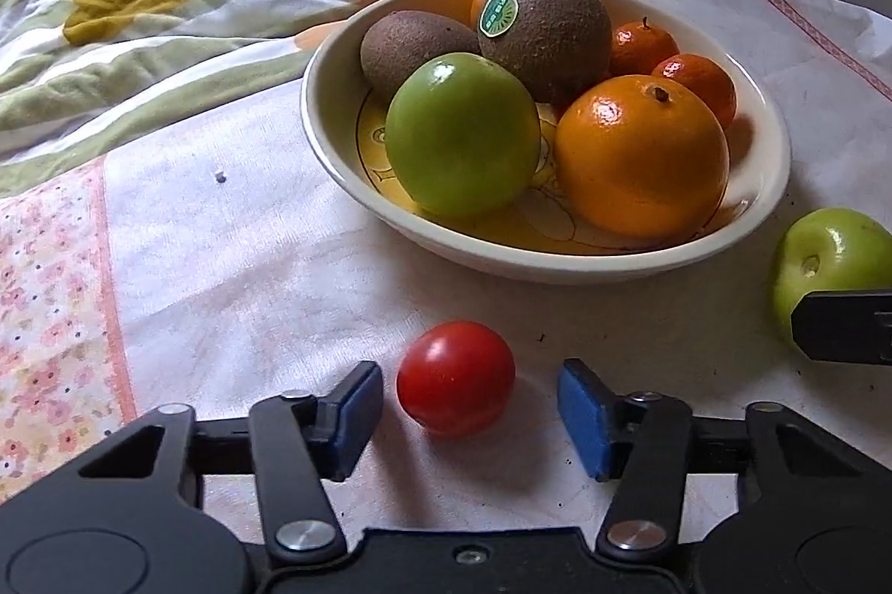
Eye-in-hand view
Prompt: Compute the depth of the bowl in camera coordinates. Measure in inches. Reply in plain English.
Response: That's 7.9 inches.

Prompt: What's the grasp width for the small red tomato (inches)? Reply in plain English.
Response: About 1.2 inches, judging by the image.

Prompt: Depth estimate for the small red tomato, please. Measure in inches. Reply in plain English.
Response: I'd estimate 5.7 inches.

Prompt: Roughly how far is the small red tomato at pixel 457,371 from the green sticker at pixel 499,12 in the actual scene (inches)? Reply in plain English.
Response: approx 5.2 inches

Prompt: please estimate depth for the green sticker
Measure in inches. Reply in plain English.
Response: 7.7 inches from the camera.

